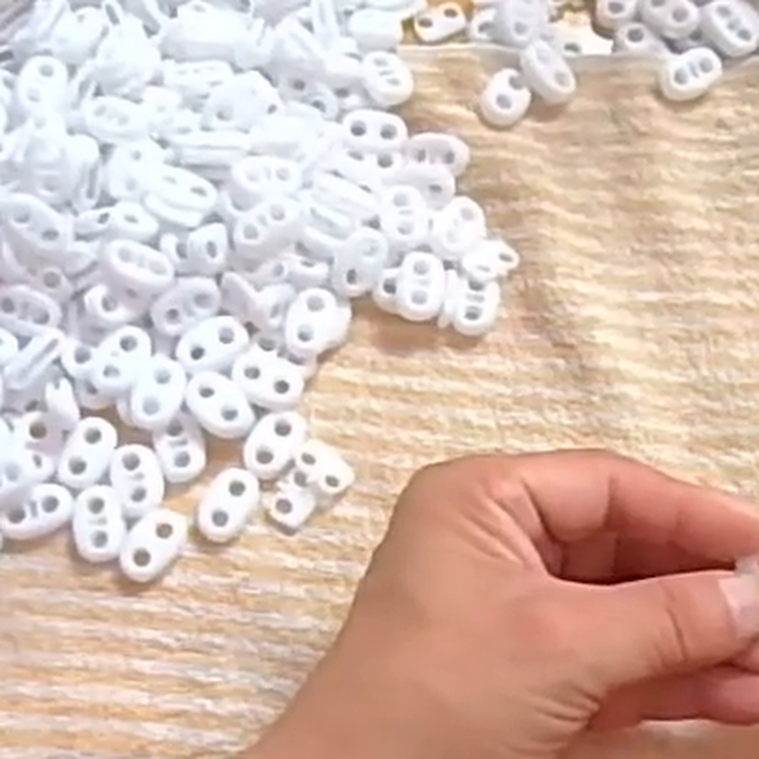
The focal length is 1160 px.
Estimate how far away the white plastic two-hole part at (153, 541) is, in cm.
34.2
